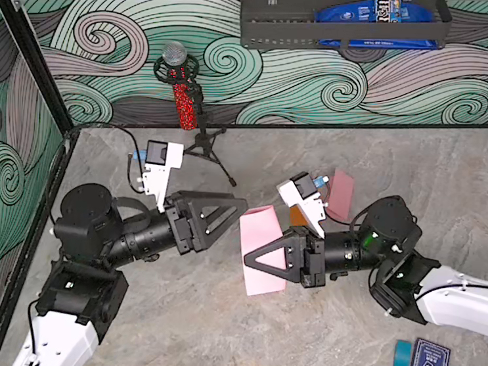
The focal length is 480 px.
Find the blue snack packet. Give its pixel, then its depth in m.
(387, 6), 0.917 m
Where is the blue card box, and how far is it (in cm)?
(431, 361), 83.9 cm
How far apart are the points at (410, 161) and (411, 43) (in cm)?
35.0
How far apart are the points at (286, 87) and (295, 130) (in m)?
0.119
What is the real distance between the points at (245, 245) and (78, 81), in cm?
75.5
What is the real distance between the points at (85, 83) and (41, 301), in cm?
76.7
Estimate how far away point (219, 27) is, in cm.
107.2
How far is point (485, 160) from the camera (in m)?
1.172
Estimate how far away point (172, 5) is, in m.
1.026
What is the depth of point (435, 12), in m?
0.965
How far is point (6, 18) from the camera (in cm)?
100.5
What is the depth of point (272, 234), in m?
0.647
